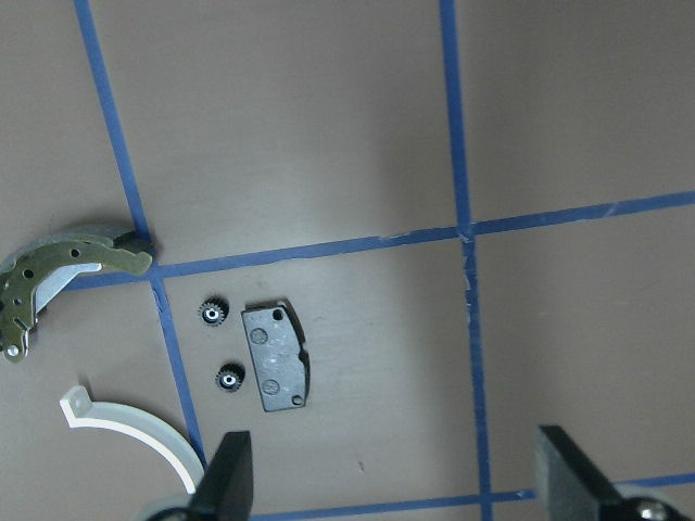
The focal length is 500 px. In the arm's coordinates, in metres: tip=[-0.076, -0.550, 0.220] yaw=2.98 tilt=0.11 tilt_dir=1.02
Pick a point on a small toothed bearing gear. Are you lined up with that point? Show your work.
Small toothed bearing gear: pixel (213, 312)
Where the gripper would land: (381, 273)
Error right in the image: about -0.130 m
Error up in the image: about -0.028 m
Image right, in the arm's axes = (cos(yaw), sin(yaw)) = (cos(2.98), sin(2.98)) = (-0.987, 0.161)
Image up, in the arm's axes = (-sin(yaw), cos(yaw)) = (-0.161, -0.987)
Move = error right * image right + error up * image up = -0.130 * (-0.987, 0.161) + (-0.028) * (-0.161, -0.987) = (0.133, 0.007) m
Goal = tip + move = (-0.076, -0.550) + (0.133, 0.007) = (0.057, -0.543) m
Length of the move = sqrt(0.133^2 + 0.007^2) = 0.133 m
Lined up (within 0.02 m)? 0.133 >= 0.02, so no
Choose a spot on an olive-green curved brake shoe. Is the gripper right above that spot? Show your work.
Olive-green curved brake shoe: pixel (35, 274)
Where the gripper would land: (381, 273)
Error right in the image: about -0.257 m
Error up in the image: about 0.008 m
Image right, in the arm's axes = (cos(yaw), sin(yaw)) = (cos(2.98), sin(2.98)) = (-0.987, 0.161)
Image up, in the arm's axes = (-sin(yaw), cos(yaw)) = (-0.161, -0.987)
Move = error right * image right + error up * image up = -0.257 * (-0.987, 0.161) + 0.008 * (-0.161, -0.987) = (0.252, -0.049) m
Goal = tip + move = (-0.076, -0.550) + (0.252, -0.049) = (0.176, -0.599) m
Length of the move = sqrt(0.252^2 + (-0.049)^2) = 0.257 m
Lined up (within 0.02 m)? 0.257 >= 0.02, so no
